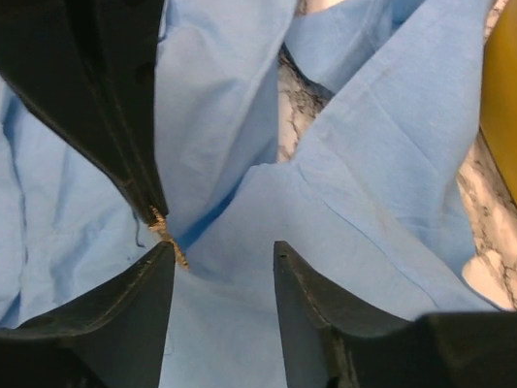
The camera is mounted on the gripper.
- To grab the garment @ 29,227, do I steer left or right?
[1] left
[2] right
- 1
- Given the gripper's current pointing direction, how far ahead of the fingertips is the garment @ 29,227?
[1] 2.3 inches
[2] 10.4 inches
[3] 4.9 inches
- 3
